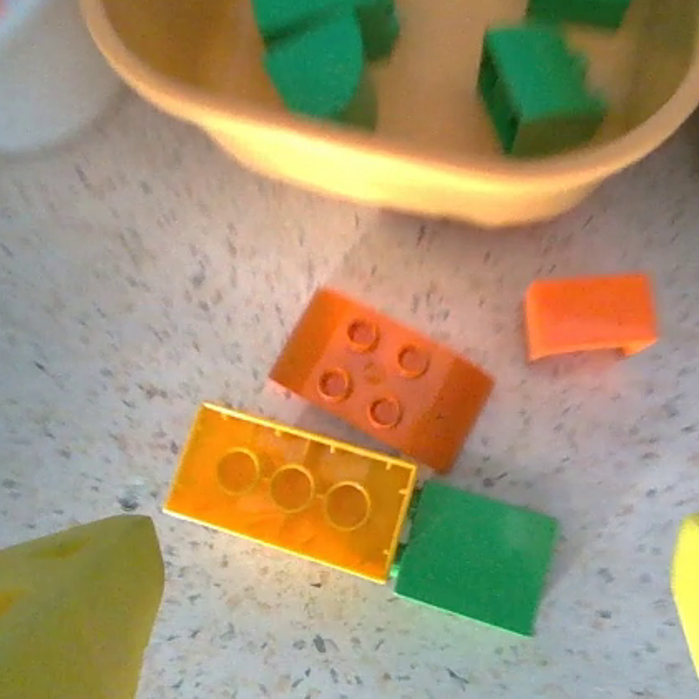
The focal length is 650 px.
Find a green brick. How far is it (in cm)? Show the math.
Position in the image: (474, 555)
Edge pixels: (406, 537), (545, 578)
Span in pixels = sqrt((545 - 406)**2 + (578 - 537)**2) = 145 px
Real span ~ 3.8 cm
Depth = focal length * real span / span in pixels = 650 * 3.8 / 145 = 17.0 cm
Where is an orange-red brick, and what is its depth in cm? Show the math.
Position in the image: (379, 379)
Edge pixels: (294, 328), (472, 427)
Span in pixels = sqrt((472 - 294)**2 + (427 - 328)**2) = 204 px
Real span ~ 6.0 cm
Depth = focal length * real span / span in pixels = 650 * 6.0 / 204 = 19.1 cm
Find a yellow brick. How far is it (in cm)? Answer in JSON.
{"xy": [291, 492], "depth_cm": 17.6}
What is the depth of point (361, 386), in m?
0.18
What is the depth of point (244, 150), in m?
0.19
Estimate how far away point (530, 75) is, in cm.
18.6
